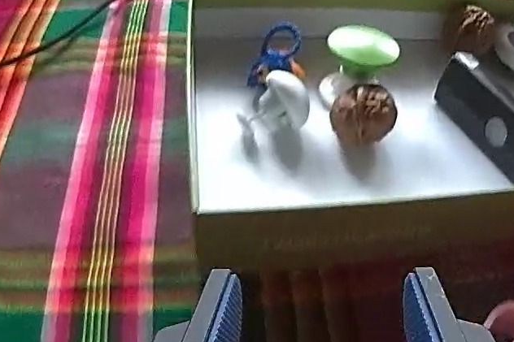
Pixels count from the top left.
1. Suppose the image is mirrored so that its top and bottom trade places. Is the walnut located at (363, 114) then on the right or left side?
right
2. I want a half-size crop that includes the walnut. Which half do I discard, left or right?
left
